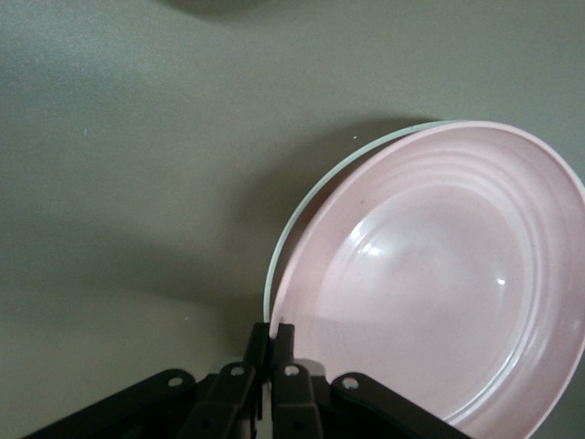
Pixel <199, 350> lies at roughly 8.4in from the camera.
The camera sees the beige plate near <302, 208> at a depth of 7.6in.
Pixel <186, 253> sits 7.8in from the camera.
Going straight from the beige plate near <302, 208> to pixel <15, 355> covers 7.2in.
